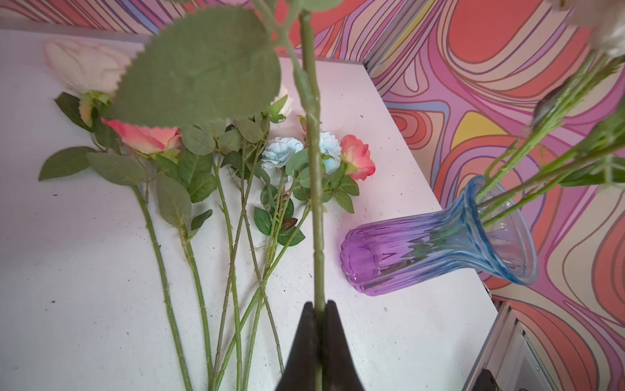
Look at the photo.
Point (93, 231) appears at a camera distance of 0.232 m.
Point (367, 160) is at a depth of 0.414 m.
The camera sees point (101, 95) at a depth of 0.249 m.
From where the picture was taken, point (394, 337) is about 0.363 m away.
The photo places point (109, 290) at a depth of 0.221 m.
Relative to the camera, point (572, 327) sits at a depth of 0.478 m.
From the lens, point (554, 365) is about 0.520 m away.
